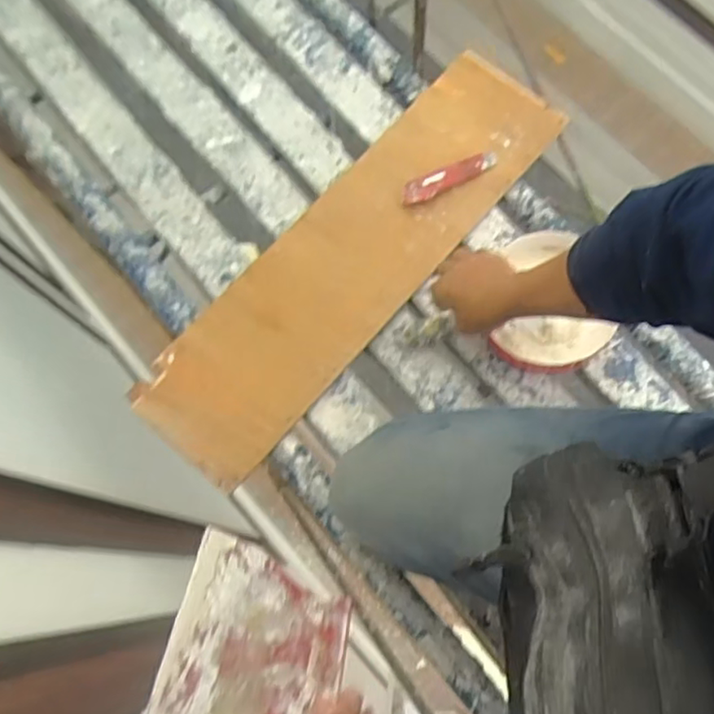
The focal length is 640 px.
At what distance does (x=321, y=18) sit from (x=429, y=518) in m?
0.795

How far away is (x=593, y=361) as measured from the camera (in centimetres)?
78.9

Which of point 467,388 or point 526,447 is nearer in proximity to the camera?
point 526,447

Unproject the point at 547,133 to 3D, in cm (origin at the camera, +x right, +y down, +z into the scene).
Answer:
(27.1, -31.5, 89.9)

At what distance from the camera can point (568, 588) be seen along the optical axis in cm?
24.7

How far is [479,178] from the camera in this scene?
878 mm

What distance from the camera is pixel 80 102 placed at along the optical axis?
3.155 feet

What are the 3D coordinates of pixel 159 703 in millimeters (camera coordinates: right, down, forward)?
(-99, 174, 319)

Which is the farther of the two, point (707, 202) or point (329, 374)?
point (329, 374)

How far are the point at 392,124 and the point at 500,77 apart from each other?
0.168 m

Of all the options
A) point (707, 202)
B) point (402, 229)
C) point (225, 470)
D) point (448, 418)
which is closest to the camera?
point (707, 202)

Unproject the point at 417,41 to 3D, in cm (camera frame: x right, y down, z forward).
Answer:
(20.9, -106.2, 220.7)

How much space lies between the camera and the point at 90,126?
0.937m

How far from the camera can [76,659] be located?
1.849ft

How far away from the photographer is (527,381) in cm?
79.2

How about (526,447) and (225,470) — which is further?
(225,470)

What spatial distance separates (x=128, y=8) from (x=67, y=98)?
0.173 meters

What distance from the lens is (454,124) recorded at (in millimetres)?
917

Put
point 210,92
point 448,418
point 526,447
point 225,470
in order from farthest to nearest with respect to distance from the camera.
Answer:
point 210,92, point 225,470, point 448,418, point 526,447

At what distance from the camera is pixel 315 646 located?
0.383 meters

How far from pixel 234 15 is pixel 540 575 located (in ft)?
3.279

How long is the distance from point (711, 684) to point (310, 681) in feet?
0.753

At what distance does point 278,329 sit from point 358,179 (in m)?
0.238
